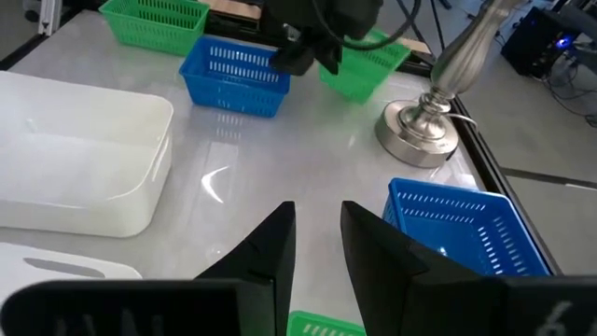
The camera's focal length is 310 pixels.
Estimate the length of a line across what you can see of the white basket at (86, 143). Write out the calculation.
True span ≈ 15.3 cm
Opposite edges: (75, 233), (88, 86)
Span in the image = √((88 - 75)² + (233 - 86)²) = 148 px
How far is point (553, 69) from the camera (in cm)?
312.1
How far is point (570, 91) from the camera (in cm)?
293.1
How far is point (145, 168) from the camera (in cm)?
36.2
